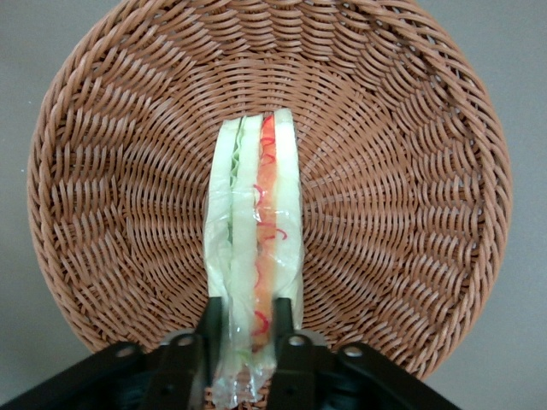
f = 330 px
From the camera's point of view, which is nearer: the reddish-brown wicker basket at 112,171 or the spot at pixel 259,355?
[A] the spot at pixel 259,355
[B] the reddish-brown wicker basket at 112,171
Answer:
A
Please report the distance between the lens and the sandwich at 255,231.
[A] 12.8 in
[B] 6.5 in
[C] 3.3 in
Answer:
B
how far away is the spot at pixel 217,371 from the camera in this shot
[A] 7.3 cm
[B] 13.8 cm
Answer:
B
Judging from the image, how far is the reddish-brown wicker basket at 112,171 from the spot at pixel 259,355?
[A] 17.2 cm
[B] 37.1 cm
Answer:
A
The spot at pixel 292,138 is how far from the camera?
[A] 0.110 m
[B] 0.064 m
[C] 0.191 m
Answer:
C
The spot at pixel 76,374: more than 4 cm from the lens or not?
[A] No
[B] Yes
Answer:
B
